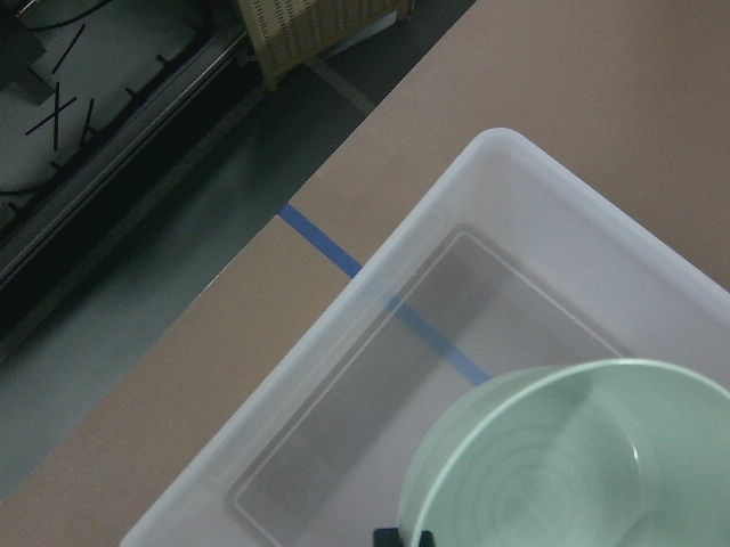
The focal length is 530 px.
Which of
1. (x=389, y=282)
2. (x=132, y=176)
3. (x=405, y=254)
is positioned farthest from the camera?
(x=132, y=176)

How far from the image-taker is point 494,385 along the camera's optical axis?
197mm

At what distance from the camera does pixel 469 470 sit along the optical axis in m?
0.215

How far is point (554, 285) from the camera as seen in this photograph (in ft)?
1.030

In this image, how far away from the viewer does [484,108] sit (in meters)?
0.342

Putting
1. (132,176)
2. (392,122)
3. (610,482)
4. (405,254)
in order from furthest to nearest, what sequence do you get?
(132,176) > (392,122) > (405,254) > (610,482)

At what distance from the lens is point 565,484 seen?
8.67 inches

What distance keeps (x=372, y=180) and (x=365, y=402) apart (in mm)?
136

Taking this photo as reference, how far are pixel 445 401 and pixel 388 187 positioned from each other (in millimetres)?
135

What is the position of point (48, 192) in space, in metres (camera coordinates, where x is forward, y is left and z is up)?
(1.119, 0.670, 0.179)

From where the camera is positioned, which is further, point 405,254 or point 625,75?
point 625,75

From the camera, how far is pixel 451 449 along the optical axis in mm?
166

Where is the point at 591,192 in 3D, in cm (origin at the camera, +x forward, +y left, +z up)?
(22.5, -9.6, 3.6)

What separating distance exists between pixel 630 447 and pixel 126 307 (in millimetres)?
1122

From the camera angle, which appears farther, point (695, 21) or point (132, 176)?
point (132, 176)

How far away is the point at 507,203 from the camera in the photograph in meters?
0.276

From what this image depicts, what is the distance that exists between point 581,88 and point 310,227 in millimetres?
197

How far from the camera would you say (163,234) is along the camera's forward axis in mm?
1178

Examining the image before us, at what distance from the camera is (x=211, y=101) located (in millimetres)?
1225

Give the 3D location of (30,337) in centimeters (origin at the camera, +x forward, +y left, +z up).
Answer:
(113.9, 72.2, -13.2)

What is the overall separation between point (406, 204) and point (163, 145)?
1.038 meters

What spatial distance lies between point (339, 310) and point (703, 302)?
15.6 cm
